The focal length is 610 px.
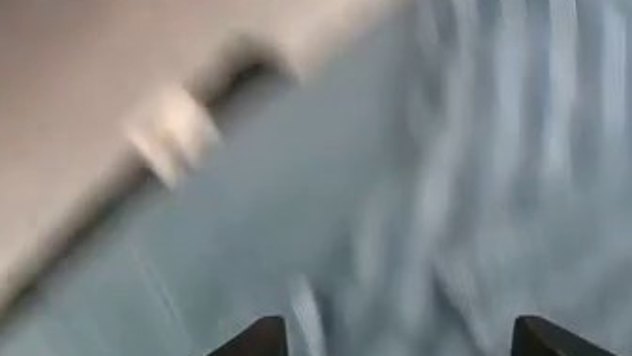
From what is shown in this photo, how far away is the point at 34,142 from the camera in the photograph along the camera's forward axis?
0.995ft

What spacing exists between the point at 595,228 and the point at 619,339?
0.06m

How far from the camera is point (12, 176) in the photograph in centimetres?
29.7

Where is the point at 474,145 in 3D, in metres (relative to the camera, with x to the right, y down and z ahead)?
(0.083, -0.016, 0.317)

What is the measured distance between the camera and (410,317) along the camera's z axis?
10.95 inches

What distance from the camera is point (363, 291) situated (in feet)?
0.92

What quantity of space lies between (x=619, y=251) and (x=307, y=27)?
0.20m

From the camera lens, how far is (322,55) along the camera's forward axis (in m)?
0.34

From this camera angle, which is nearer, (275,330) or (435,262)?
(275,330)

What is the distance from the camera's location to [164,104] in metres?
0.32

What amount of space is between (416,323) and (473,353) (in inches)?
1.17

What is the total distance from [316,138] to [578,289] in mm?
149

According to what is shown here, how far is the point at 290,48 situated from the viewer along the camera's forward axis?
1.121ft

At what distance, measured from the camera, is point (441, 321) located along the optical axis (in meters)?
0.28

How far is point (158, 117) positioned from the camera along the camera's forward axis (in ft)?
1.04

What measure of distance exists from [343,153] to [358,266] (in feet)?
0.19

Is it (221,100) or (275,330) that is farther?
(221,100)

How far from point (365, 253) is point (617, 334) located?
127mm

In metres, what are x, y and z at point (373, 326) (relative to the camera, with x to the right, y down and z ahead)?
(0.027, 0.069, 0.276)

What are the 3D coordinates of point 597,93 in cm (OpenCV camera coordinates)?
(15.7, -4.7, 33.8)
